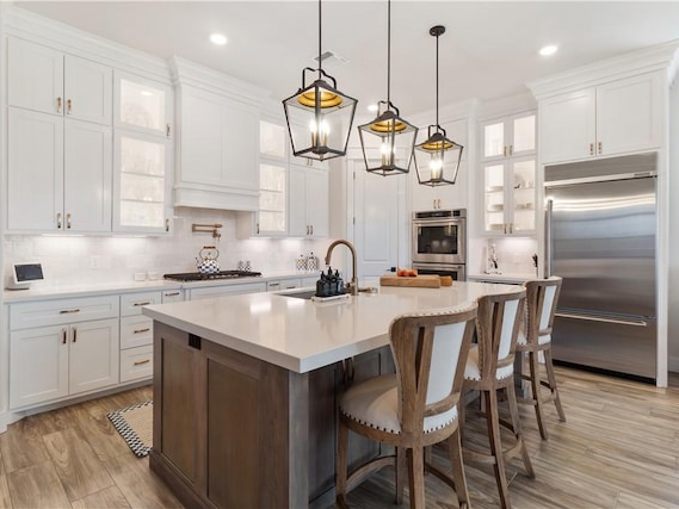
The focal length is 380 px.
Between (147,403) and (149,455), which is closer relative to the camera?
(149,455)

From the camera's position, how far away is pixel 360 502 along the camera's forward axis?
191 centimetres

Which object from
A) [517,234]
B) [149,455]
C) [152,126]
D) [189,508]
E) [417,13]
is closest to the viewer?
[189,508]

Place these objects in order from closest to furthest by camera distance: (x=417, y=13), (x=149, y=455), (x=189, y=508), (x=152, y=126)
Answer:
(x=189, y=508)
(x=149, y=455)
(x=417, y=13)
(x=152, y=126)

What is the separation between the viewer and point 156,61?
11.9 feet

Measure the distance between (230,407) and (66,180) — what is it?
269 centimetres

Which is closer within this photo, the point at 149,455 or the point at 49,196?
the point at 149,455

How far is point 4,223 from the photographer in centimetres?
282

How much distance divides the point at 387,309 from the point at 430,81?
122 inches

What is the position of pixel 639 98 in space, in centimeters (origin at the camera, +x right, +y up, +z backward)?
(278, 145, -359)

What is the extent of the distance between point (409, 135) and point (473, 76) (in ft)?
4.25

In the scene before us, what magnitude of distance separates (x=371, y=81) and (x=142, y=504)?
4.04 meters

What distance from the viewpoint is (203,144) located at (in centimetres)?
394

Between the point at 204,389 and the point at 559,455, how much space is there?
2.12 metres

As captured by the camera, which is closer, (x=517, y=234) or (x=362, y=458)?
(x=362, y=458)

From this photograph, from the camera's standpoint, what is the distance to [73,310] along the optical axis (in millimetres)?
2940

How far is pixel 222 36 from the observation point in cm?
324

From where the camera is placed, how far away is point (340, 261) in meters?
5.24

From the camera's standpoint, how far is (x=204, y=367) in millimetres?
1699

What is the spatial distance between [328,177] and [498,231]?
91.6 inches

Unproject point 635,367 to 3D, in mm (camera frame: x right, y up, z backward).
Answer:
(2745, -1052, -3592)

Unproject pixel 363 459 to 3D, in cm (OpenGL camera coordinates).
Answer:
(12, -108, -202)

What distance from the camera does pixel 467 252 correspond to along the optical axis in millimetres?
4725
